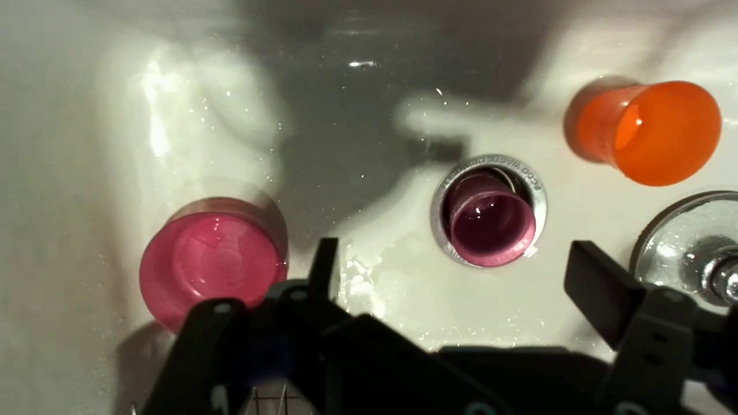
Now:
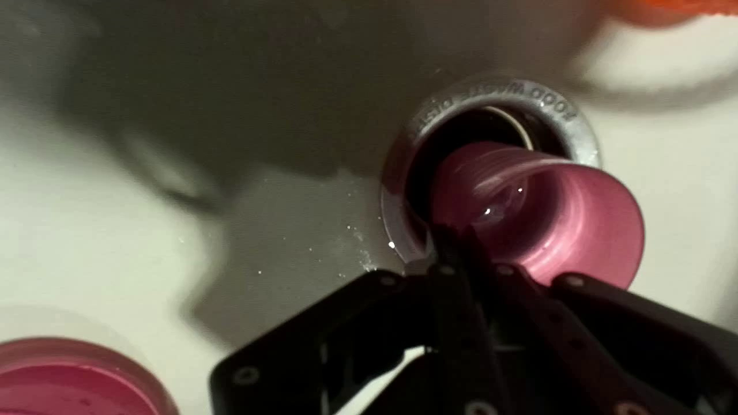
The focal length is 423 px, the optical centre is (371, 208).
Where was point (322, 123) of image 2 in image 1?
[422, 149]
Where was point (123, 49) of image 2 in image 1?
[351, 87]
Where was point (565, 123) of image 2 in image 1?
[534, 190]
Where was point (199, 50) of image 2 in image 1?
[382, 99]
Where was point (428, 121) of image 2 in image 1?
[469, 165]
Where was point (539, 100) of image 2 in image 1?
[525, 175]
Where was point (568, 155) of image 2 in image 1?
[531, 207]
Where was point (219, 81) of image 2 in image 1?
[385, 115]
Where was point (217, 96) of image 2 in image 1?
[381, 121]
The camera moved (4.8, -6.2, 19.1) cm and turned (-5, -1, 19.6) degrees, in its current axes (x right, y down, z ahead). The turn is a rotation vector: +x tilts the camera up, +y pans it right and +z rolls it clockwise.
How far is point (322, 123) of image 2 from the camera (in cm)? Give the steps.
Match in image 1: (422, 149)
Lens distortion: small
Without the rotation = (422, 149) rotated by (5, 1, -19.6) degrees = (401, 96)
Disparity in x = 401 − 322 = 79 px
Pixels from centre = 401 − 371 = 30 px
Depth = (focal length × move right − pixels from centre × move ahead) / disparity = (423 × 4.8 − 30 × 19.1) / 79 = (2030.4 − 573) / 79 = 1457.4 / 79 = 18.4 cm
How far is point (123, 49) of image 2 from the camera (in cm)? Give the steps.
Match in image 1: (351, 87)
Lens distortion: small
Without the rotation = (351, 87) rotated by (5, 1, -19.6) degrees = (311, 60)
Disparity in x = 311 − 123 = 188 px
Pixels from centre = 311 − 371 = -60 px
Depth = (focal length × move right − pixels from centre × move ahead) / disparity = (423 × 4.8 − (-60) × 19.1) / 188 = (2030.4 − (-1146)) / 188 = 3176.4 / 188 = 16.9 cm
